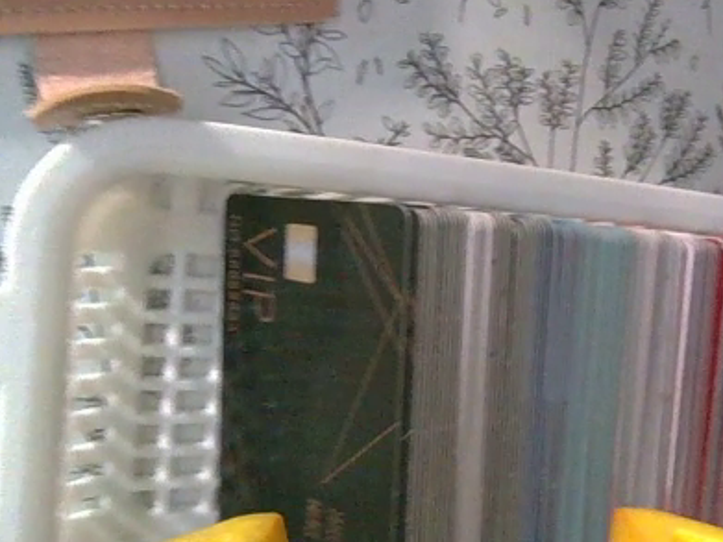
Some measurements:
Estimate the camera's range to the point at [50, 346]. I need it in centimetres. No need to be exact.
Roughly 12 centimetres from the viewpoint.
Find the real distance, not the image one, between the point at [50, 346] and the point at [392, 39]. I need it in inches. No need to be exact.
About 4 inches apart.
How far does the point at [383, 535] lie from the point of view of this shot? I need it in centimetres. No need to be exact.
About 12 centimetres from the camera.
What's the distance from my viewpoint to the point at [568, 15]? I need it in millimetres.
Its depth is about 188 millimetres.
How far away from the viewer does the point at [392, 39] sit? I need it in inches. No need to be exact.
I'd estimate 7 inches.
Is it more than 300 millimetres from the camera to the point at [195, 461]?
No.
